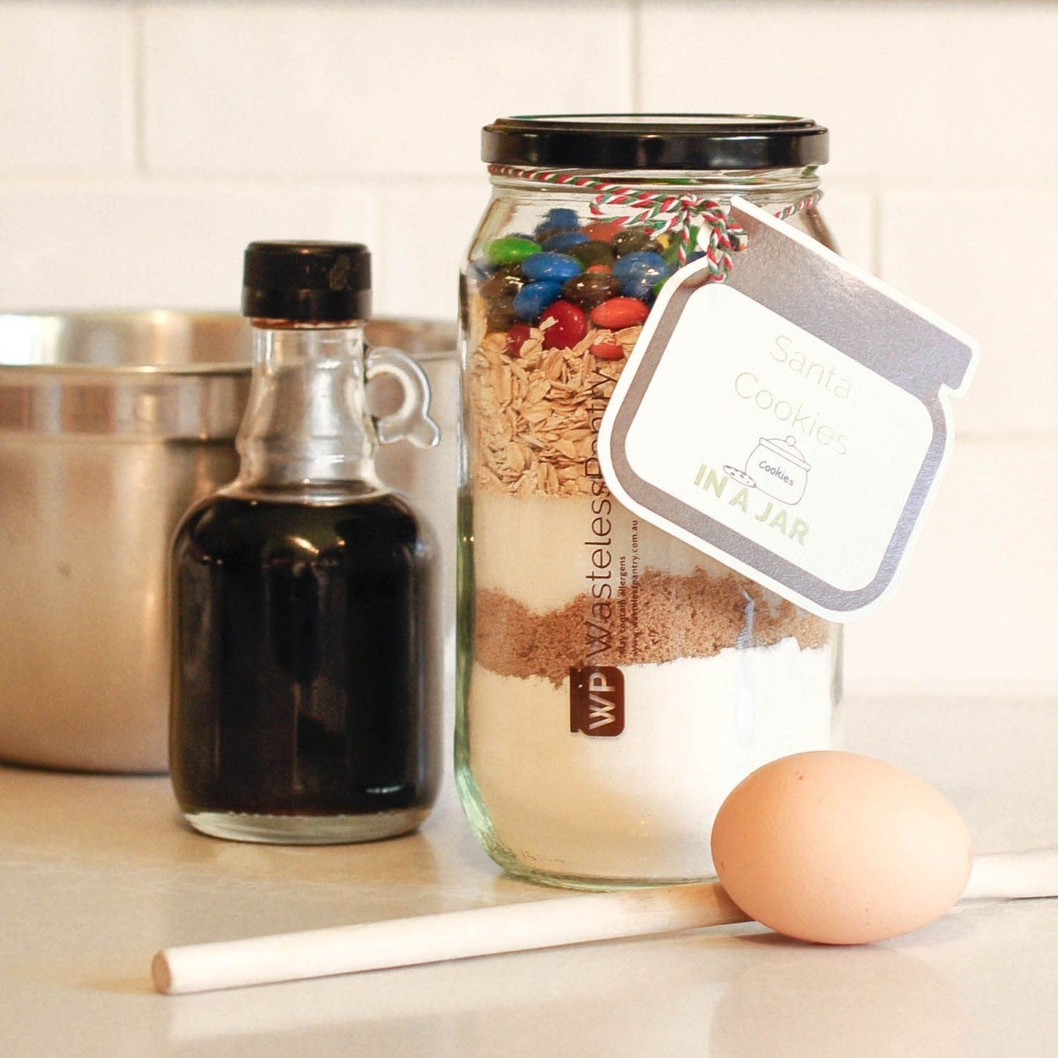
From the viewpoint of this photo, the gift tag located at (786, 417) is 0.63 m away.
The spot at pixel (314, 599) lies at roughly 0.68 m from the camera.
Checking the brown egg against the spot at pixel (139, 699), the one with less depth is the brown egg.
Seen from the camera, the wooden stick located at (439, 937) lies at a depth of 0.60 m.
The camera is separated from the glass jar located at (572, 565) by 0.63 m.
The distance between the lens and the black metal jar lid is 0.61 m.
The camera sees the spot at pixel (646, 357) at a depth of 0.62 m.
The spot at pixel (514, 147) lies at roughly 0.63 m from the camera.
